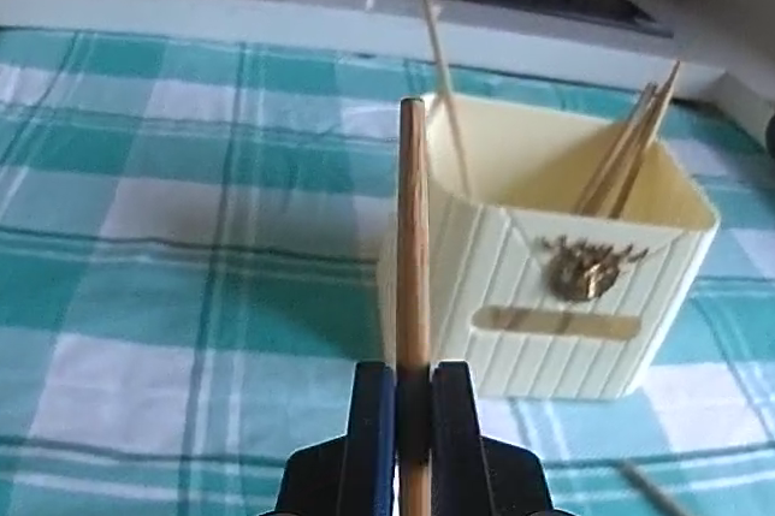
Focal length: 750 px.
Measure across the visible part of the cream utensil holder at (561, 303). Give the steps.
Actual span: about 17.4 cm
Opposite edges: (567, 397), (572, 114)
Apparent span = sqrt((572 - 567)^2 + (397 - 114)^2) = 283 px
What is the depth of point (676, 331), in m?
0.492
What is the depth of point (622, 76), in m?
0.866
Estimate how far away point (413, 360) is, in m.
0.126
